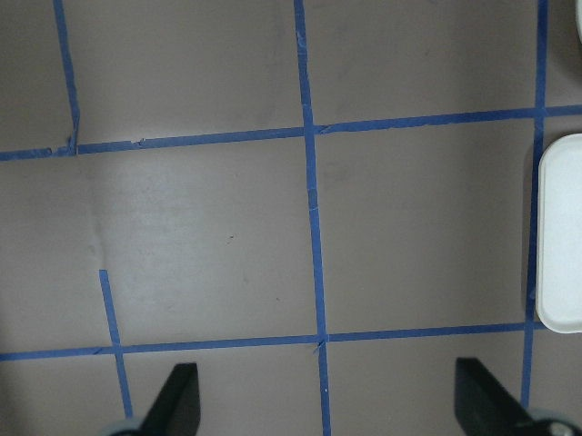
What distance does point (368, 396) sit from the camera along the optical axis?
510mm

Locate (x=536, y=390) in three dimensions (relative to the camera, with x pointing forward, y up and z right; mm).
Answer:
(502, -206, 290)

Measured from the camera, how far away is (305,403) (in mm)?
515

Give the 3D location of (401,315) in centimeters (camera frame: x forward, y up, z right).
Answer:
(48.7, -11.2, 12.5)

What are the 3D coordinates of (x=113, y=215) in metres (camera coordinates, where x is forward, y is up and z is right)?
(0.470, 0.003, -0.199)

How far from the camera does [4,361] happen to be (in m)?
0.515

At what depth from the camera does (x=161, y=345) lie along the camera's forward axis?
504 mm

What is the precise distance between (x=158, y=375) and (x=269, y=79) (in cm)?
37.0

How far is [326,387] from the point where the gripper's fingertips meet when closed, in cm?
38.0

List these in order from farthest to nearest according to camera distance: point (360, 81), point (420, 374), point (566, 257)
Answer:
point (420, 374) → point (566, 257) → point (360, 81)

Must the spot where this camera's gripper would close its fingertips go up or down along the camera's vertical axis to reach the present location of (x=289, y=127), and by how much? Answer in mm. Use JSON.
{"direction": "up", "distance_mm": 153}

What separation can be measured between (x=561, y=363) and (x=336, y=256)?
29.6 cm

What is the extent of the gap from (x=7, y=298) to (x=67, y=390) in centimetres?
13.4

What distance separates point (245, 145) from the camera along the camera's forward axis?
451 mm

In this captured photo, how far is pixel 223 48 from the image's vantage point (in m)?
0.430

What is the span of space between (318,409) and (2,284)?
0.403 meters

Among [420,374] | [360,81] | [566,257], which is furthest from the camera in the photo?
[420,374]

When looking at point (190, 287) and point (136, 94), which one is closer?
point (136, 94)

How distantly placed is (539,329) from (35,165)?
1.952ft

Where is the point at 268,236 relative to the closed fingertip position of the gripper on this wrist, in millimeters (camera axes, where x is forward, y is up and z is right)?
(311, 37, -39)

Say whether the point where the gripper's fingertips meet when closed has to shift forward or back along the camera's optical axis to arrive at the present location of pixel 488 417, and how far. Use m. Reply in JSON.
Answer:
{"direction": "back", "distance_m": 0.041}

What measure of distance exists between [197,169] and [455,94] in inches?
11.02

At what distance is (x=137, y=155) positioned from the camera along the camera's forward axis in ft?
1.494

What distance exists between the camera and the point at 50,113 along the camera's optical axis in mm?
448

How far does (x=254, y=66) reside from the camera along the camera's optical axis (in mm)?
433

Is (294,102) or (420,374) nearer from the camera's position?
(294,102)

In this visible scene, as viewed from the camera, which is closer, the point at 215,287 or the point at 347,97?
the point at 347,97
